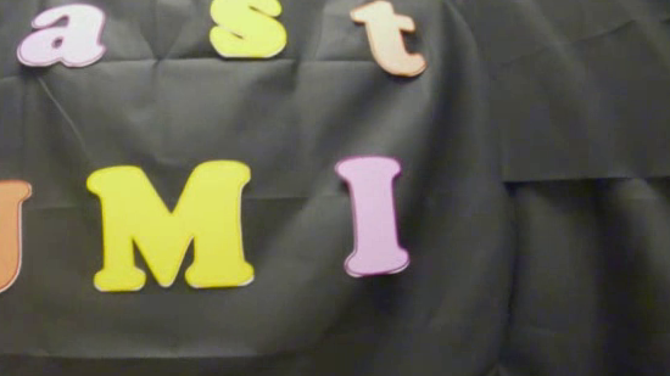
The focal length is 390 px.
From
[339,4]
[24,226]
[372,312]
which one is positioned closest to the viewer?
[24,226]

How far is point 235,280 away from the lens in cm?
78.6

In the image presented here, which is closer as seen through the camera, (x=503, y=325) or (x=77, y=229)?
(x=77, y=229)

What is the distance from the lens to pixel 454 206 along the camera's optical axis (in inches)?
38.65

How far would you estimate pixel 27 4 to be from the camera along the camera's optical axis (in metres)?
0.724

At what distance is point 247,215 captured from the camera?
2.699 feet

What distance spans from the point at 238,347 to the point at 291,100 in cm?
65.3

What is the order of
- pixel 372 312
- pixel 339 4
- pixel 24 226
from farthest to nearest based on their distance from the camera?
pixel 339 4
pixel 372 312
pixel 24 226

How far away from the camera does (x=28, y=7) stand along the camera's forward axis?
72.4cm

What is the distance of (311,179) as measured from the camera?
885mm

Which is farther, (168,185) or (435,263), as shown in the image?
(435,263)

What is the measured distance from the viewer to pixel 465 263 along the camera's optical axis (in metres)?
0.962

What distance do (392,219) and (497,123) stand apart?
1.600 ft

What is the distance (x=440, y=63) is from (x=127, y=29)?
2.703 feet

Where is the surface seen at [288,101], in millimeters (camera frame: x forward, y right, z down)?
(907, -97, -233)

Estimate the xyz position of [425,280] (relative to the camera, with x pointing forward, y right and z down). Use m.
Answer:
(0.929, 0.234, 0.242)

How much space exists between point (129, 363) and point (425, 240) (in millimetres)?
759

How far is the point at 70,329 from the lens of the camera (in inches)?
24.95

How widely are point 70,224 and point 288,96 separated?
0.598 meters

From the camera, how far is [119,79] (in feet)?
2.552

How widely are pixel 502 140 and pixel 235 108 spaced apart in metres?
0.730

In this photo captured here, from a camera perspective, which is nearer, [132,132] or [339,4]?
[132,132]

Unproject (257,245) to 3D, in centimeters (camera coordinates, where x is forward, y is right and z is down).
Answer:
(81.9, -16.4, 14.0)
